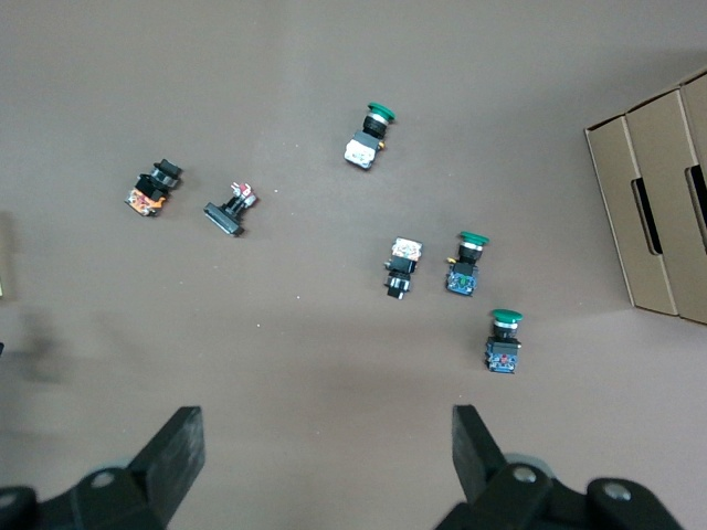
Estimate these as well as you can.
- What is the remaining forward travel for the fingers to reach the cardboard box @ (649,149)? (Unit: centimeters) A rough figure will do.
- Approximately 29 cm
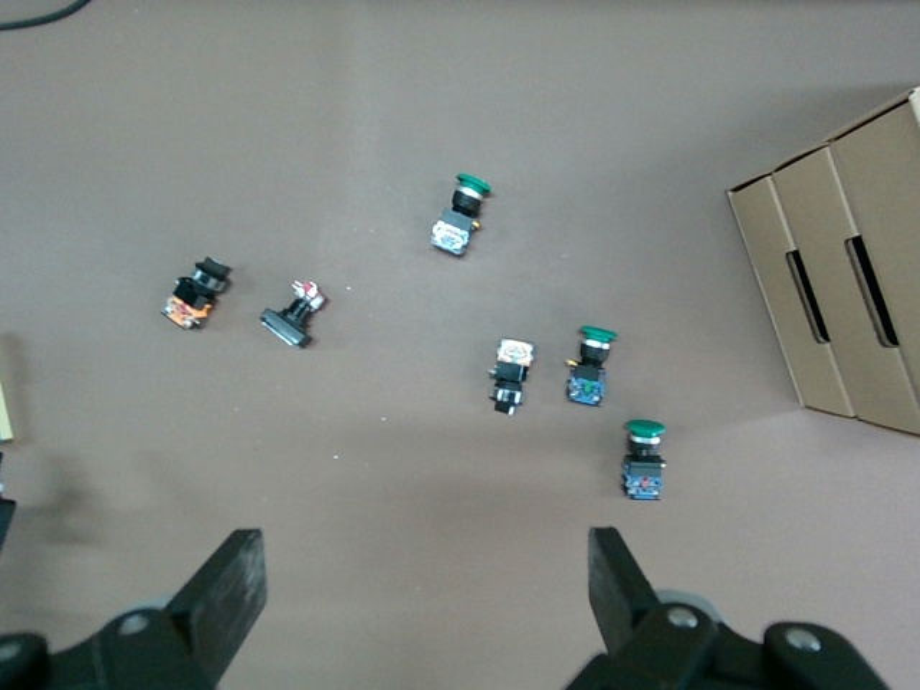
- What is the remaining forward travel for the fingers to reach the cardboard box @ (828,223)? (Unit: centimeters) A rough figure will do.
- Approximately 28 cm
